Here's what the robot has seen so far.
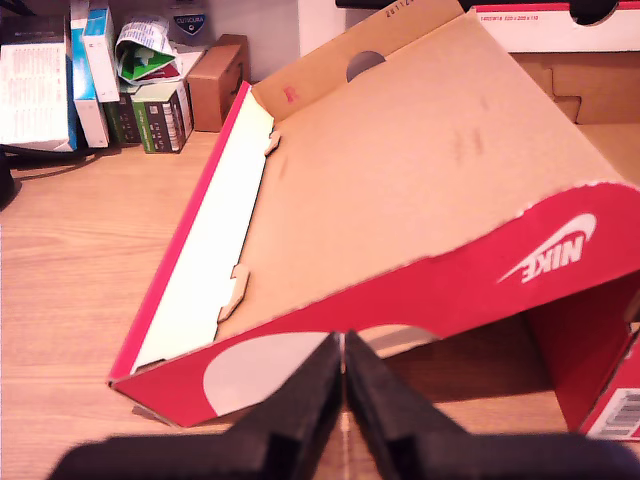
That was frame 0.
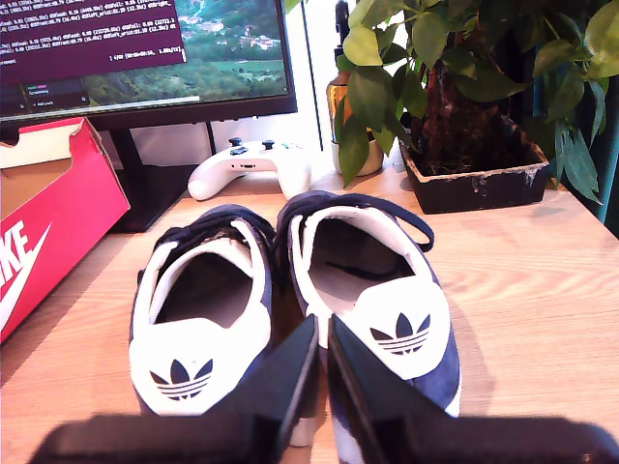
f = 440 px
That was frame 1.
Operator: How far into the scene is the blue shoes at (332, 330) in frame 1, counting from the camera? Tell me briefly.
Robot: 117 mm from the camera.
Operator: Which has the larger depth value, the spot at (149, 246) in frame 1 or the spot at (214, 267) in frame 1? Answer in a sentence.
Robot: I think the spot at (149, 246) in frame 1.
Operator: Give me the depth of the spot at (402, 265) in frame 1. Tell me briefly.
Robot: 273 mm, roughly.
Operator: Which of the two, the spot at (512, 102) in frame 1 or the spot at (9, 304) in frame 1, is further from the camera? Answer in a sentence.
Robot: I think the spot at (512, 102) in frame 1.
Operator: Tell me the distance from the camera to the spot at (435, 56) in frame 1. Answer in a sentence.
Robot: It's 350 mm away.
